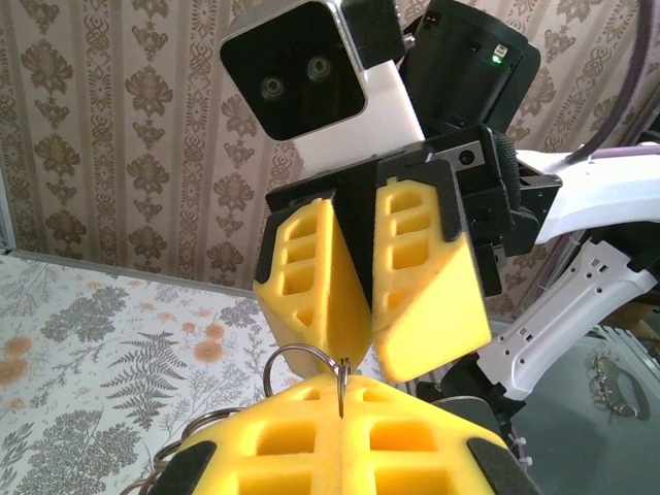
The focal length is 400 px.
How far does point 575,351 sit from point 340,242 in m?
0.850

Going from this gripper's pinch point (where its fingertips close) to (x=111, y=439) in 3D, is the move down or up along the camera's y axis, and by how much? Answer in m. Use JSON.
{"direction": "down", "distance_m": 0.183}

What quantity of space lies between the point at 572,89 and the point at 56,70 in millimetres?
768

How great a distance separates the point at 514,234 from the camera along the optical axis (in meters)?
0.252

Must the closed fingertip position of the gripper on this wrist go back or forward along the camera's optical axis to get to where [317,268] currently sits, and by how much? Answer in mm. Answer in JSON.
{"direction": "forward", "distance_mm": 25}

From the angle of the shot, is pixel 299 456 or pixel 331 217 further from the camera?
pixel 331 217

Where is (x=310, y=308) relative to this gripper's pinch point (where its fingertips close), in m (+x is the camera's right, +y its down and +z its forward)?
(-0.008, -0.018, 0.014)

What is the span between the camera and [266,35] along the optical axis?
0.131 metres

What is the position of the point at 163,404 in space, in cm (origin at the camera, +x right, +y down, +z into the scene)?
(-21.4, 19.7, 50.1)

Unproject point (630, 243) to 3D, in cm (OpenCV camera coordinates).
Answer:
(29.6, -0.4, 39.6)

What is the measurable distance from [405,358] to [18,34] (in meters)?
0.716

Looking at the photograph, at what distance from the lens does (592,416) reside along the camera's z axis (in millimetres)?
664

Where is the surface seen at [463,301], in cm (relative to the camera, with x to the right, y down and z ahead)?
(3.4, 1.4, 10.4)

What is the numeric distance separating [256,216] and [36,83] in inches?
14.70

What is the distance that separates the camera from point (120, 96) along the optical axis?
59.5 cm

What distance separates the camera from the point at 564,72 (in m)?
0.596

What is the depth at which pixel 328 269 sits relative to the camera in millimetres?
118

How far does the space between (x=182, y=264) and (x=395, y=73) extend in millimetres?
694

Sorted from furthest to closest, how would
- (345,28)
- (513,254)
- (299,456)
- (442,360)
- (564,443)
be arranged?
1. (564,443)
2. (513,254)
3. (345,28)
4. (442,360)
5. (299,456)

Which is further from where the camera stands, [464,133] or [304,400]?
[464,133]

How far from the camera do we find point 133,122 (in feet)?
2.020

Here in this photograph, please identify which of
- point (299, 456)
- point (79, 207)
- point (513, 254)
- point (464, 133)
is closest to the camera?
point (299, 456)

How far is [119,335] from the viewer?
0.571m

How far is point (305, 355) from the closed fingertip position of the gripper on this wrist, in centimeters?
1.6

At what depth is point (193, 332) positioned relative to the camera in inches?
24.02

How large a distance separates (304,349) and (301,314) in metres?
0.012

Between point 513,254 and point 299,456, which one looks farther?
point 513,254
